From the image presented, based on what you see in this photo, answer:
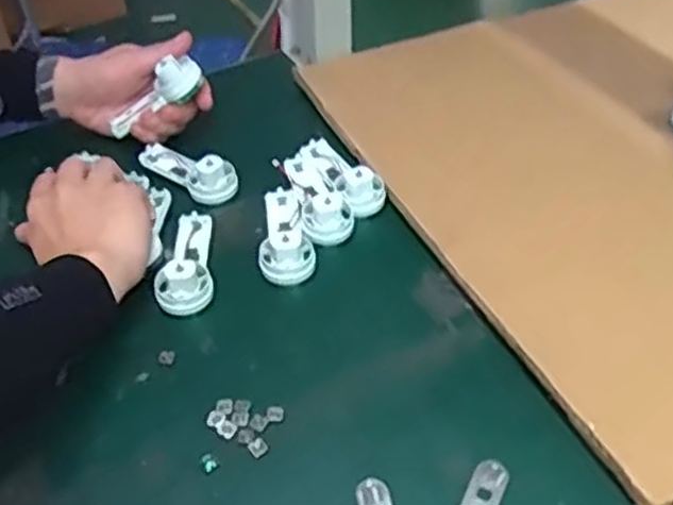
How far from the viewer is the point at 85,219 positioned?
54.9cm

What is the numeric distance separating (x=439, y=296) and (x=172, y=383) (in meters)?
0.191

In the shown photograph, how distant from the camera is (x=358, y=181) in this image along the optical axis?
1.990ft

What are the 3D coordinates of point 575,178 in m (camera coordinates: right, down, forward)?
(0.187, -0.058, 0.627)

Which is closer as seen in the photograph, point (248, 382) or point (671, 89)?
point (248, 382)

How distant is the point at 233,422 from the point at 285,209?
201 millimetres

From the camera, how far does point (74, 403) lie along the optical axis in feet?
1.581

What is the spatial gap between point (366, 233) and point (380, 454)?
192mm

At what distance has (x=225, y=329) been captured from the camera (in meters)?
0.536

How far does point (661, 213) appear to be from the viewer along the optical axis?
1.940ft

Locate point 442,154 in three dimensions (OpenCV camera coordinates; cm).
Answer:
(8.6, -8.0, 64.7)

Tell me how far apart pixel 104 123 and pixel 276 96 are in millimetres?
172

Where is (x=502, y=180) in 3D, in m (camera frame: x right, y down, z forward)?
(0.129, -0.056, 0.622)

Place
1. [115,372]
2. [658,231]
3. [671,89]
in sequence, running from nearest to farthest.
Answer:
[115,372] → [658,231] → [671,89]

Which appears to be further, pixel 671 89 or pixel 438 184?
pixel 671 89

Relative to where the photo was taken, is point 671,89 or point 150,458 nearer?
point 150,458

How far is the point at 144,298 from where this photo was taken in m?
0.530

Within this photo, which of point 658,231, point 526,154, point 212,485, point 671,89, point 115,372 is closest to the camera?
point 212,485

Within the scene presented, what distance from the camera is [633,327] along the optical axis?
511mm

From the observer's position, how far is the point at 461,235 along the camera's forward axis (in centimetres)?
58.0

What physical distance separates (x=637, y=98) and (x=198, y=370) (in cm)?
44.9

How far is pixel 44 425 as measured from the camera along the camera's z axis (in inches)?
18.57

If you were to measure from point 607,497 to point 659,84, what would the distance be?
16.50 inches
